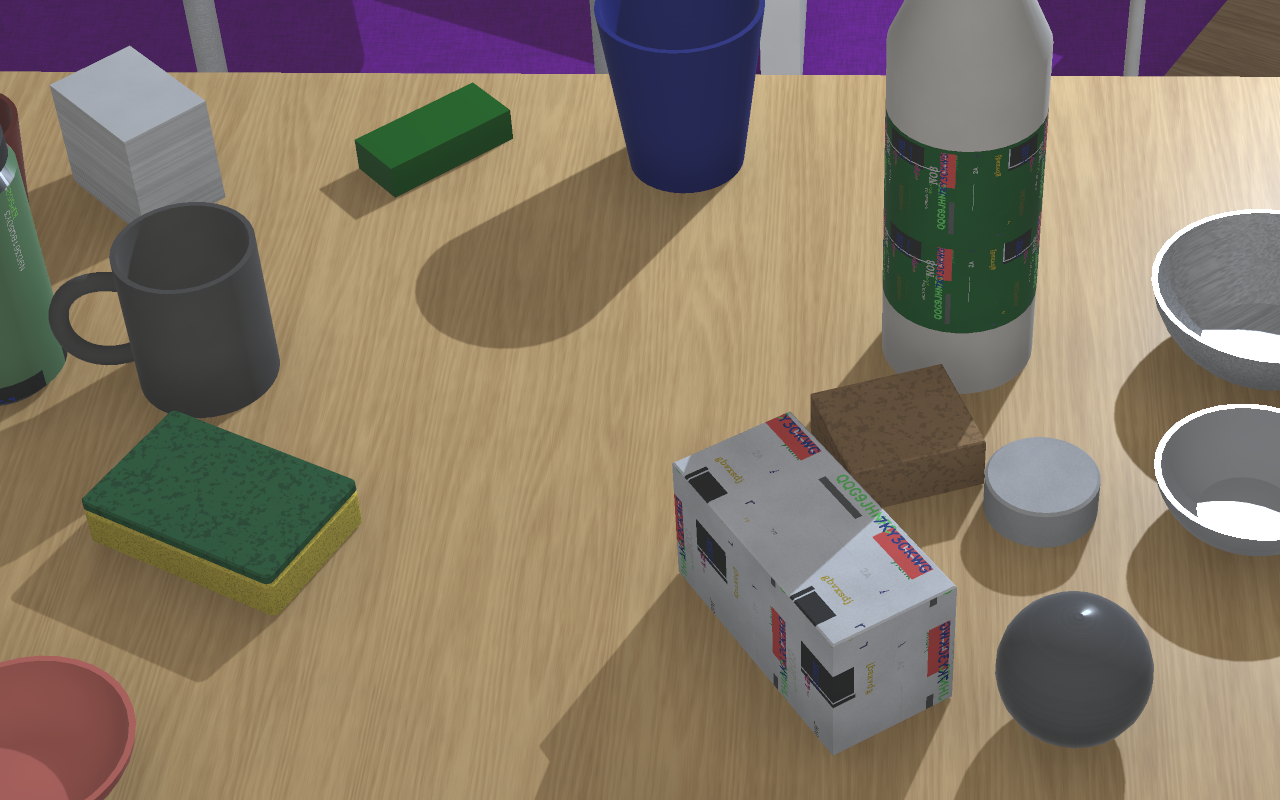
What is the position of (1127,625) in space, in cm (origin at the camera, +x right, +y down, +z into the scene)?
(20.4, 9.5, 105.8)

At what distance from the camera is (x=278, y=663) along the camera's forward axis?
114.7cm

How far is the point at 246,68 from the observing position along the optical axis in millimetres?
2663

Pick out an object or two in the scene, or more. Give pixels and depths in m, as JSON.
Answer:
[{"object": "box", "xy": [815, 581], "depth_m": 1.069}, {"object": "ball", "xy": [1074, 669], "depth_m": 1.043}]

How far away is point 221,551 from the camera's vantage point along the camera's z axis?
1162mm

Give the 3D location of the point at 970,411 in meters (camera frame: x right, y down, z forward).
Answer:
(0.163, 0.006, 1.246)

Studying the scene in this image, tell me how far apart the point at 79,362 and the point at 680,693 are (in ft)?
1.284

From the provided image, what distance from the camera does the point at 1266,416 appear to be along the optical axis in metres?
1.192

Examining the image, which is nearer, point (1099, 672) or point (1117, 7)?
point (1099, 672)

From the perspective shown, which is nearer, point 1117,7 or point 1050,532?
point 1050,532

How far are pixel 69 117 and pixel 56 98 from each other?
1.3cm

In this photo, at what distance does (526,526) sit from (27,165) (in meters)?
0.424

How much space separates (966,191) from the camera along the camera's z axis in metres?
1.170

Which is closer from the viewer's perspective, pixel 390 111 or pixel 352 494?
pixel 352 494

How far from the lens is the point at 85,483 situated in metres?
1.241

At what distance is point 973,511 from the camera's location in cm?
119.5

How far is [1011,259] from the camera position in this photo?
120.5 centimetres

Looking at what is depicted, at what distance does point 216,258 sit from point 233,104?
0.209 metres
